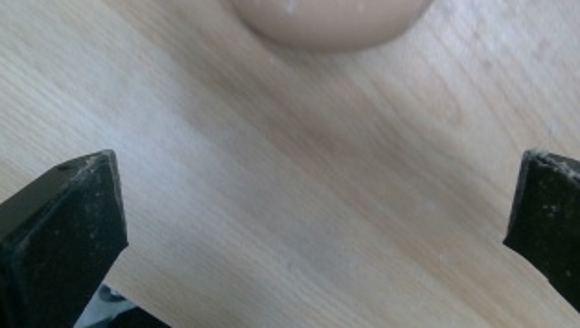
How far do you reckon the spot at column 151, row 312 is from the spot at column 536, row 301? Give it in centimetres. 14.3 centimetres
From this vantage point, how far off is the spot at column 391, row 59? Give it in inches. 4.6 inches
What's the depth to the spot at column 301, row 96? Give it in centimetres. 12.0 centimetres
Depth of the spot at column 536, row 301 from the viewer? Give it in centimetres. 14.8 centimetres
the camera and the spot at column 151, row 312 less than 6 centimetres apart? no
